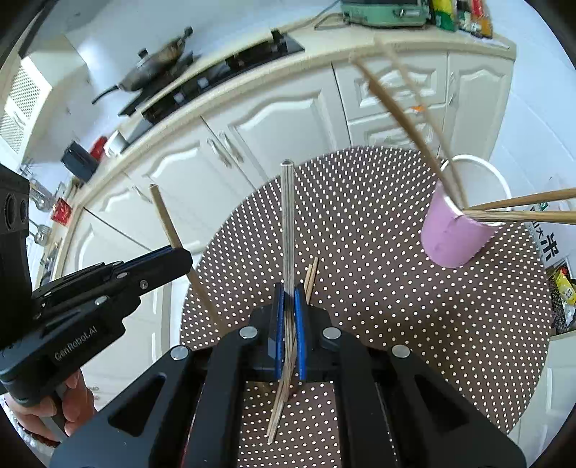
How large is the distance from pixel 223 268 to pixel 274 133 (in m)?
0.484

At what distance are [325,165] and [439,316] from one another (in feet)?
0.904

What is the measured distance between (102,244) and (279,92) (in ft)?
3.437

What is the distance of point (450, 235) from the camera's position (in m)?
0.166

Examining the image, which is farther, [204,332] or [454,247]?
[204,332]

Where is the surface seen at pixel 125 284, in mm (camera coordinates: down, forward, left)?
(25, 88, 81)

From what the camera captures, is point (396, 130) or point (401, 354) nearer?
point (401, 354)

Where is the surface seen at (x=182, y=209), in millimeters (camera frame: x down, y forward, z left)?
(-110, 889, 457)

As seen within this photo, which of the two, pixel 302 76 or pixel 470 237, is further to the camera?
pixel 302 76

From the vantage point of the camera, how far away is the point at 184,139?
0.599 m

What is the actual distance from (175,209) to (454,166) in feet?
3.173

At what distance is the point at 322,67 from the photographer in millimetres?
456

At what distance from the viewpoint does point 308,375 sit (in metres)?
0.065

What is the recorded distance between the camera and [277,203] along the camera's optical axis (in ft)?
1.124

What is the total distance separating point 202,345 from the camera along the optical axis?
0.899 ft

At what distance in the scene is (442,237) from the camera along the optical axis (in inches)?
7.09

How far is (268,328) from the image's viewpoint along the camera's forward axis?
0.081m

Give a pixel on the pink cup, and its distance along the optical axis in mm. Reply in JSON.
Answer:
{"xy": [453, 237], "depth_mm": 163}
